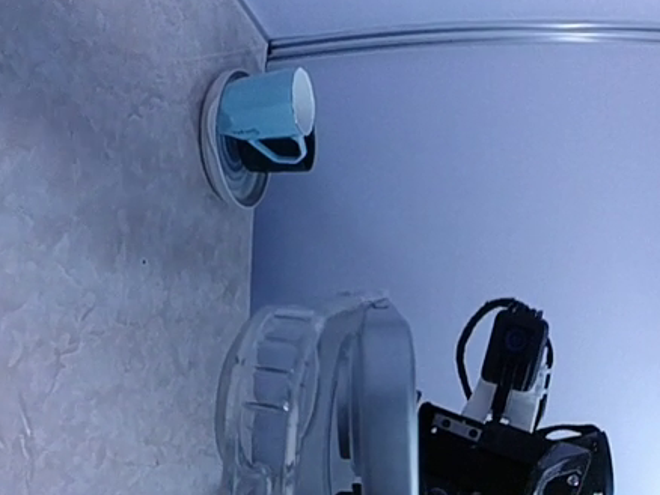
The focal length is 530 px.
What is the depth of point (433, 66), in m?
0.848
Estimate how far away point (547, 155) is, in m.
0.792
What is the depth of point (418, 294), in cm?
79.0
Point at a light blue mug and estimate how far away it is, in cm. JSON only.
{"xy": [267, 106], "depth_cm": 57.9}
